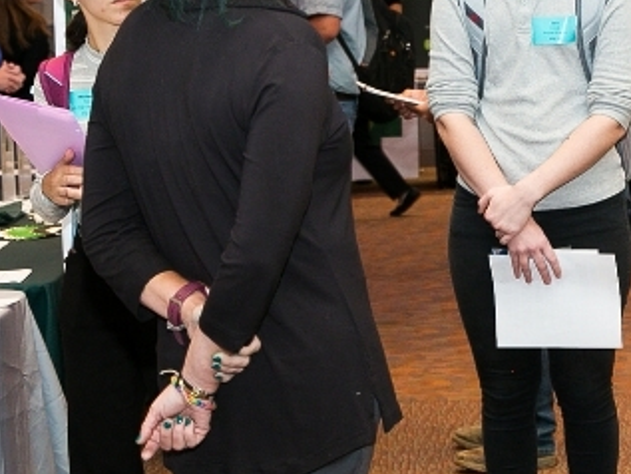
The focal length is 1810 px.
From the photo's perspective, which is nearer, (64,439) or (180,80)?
(180,80)

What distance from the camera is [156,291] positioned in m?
2.17

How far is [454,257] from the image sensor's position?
3595mm

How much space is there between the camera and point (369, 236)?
31.8ft

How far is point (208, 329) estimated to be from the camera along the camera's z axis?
80.9 inches

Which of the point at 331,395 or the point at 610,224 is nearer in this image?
the point at 331,395

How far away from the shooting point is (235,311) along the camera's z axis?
6.69 feet

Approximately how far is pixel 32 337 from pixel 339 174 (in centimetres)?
166

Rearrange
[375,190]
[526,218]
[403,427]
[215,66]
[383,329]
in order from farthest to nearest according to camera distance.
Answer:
[375,190] > [383,329] > [403,427] > [526,218] > [215,66]

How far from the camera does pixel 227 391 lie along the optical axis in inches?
84.3

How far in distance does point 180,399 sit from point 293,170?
309 mm

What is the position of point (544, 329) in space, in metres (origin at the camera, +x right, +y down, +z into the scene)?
(0.43, 0.17, 3.39)

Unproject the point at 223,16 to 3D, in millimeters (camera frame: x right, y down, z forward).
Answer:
(-103, -250, 2079)

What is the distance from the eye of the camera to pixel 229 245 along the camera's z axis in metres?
2.04

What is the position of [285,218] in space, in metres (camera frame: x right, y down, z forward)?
(-0.03, -0.02, 2.03)

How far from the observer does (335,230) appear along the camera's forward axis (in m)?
2.16

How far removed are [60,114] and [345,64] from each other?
429cm

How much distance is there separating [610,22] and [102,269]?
1.52m

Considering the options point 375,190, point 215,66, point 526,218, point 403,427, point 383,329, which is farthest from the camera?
point 375,190

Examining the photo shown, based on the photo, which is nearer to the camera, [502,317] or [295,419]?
[295,419]

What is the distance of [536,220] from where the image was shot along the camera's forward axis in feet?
11.6

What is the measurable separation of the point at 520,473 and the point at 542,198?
0.58 metres

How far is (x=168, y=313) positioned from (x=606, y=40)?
5.09 feet
